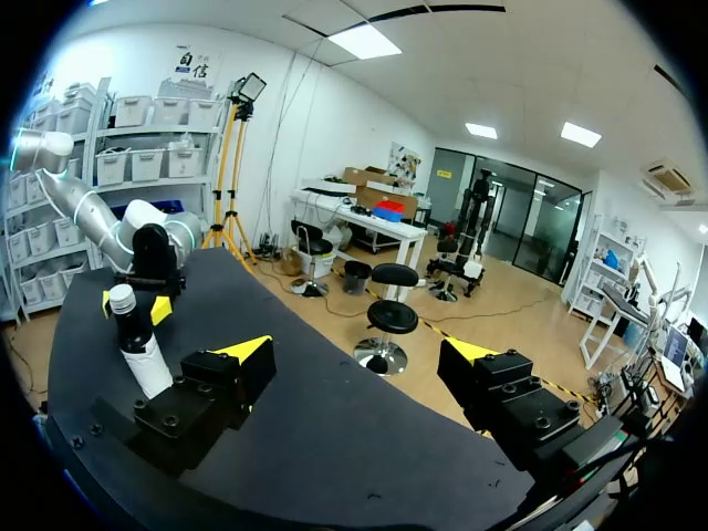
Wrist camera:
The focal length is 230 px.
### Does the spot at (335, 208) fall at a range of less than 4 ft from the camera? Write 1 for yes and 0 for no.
0

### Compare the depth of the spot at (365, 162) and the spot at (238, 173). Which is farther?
spot at (365, 162)

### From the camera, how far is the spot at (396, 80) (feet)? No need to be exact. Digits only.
8

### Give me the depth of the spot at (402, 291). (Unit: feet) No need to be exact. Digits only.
7

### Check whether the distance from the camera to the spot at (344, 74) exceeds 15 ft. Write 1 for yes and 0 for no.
0

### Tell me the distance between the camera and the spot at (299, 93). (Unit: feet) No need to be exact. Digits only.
7

